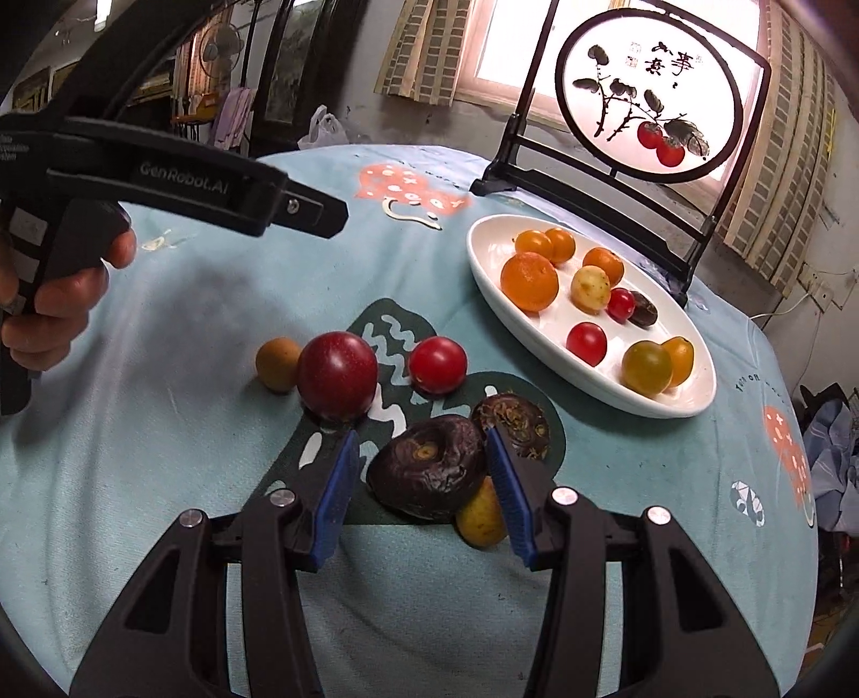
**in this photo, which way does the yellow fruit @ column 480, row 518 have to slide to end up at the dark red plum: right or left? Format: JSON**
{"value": "left"}

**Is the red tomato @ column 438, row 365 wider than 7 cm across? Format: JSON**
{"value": false}

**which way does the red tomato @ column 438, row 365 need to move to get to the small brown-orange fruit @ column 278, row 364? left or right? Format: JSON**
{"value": "left"}

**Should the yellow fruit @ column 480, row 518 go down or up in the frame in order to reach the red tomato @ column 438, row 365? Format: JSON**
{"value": "up"}

